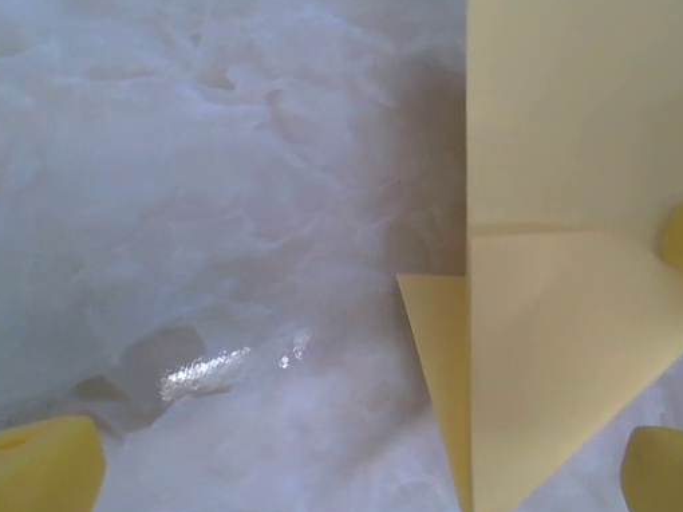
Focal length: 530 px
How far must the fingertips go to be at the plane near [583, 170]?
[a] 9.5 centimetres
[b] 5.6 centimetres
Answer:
[a]
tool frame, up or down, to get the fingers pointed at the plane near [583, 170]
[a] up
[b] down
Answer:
[a]
